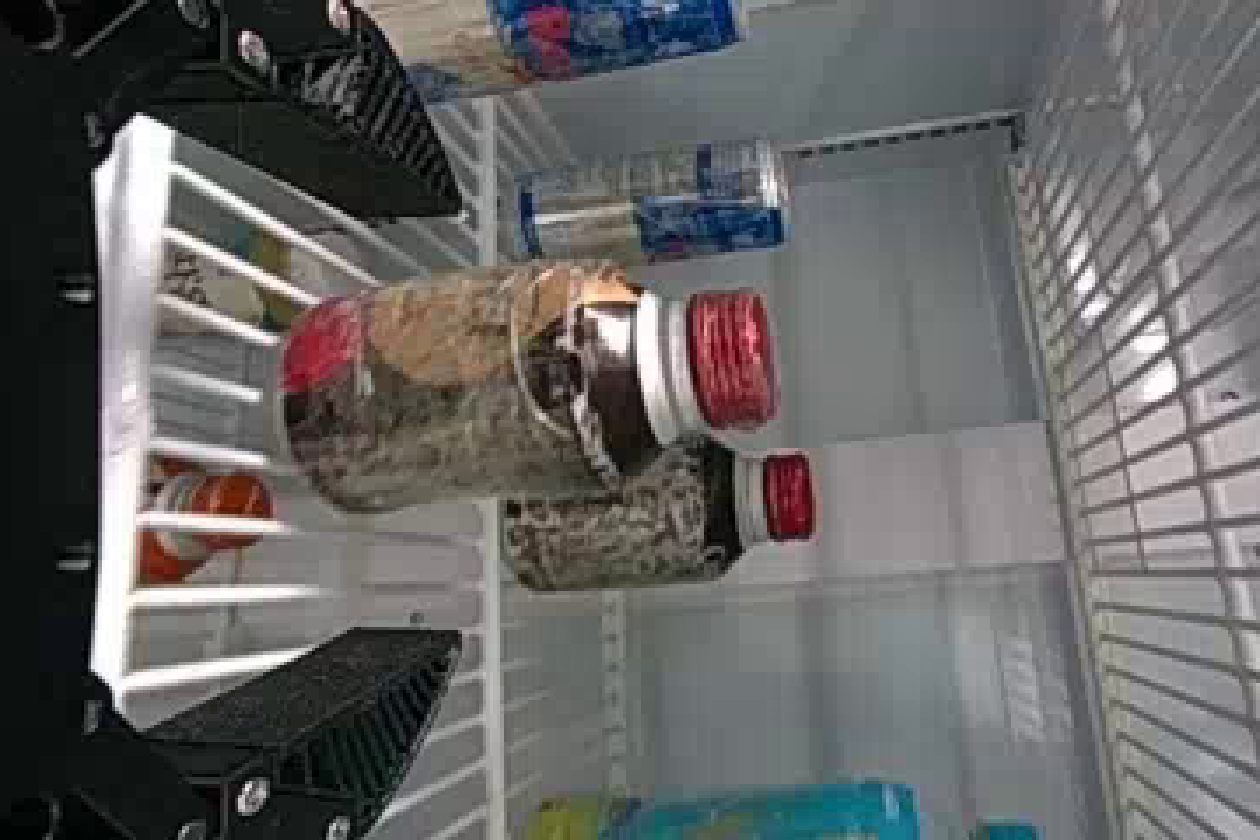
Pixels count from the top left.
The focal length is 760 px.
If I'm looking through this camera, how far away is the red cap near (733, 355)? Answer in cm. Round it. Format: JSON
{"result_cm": 20}

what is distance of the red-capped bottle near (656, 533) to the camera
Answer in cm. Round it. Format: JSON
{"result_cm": 31}

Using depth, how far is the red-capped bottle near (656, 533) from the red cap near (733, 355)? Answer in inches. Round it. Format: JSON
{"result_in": 5}

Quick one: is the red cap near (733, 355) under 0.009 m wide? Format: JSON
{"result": false}

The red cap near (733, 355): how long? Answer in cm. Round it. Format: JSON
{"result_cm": 4}

